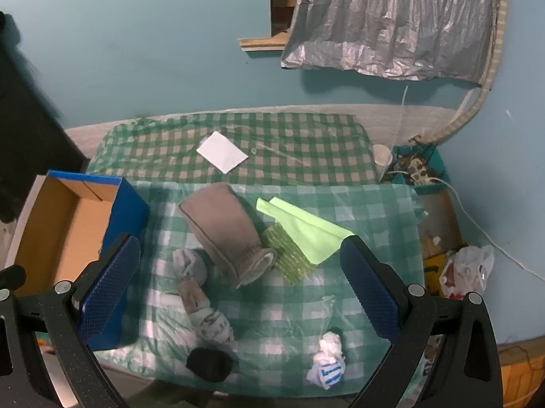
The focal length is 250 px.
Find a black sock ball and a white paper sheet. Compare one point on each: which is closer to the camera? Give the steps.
Black sock ball: at (208, 364), depth ≈ 26.3 cm
White paper sheet: at (222, 151), depth ≈ 93.1 cm
Compare the depths: 26.3 < 93.1
Closer to the camera: black sock ball
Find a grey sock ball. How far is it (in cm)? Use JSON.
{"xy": [191, 262], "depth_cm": 36.6}
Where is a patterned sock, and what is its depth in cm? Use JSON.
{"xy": [208, 318], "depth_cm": 29.8}
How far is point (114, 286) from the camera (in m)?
0.081
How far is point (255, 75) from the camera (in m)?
0.852
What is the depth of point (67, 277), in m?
0.386
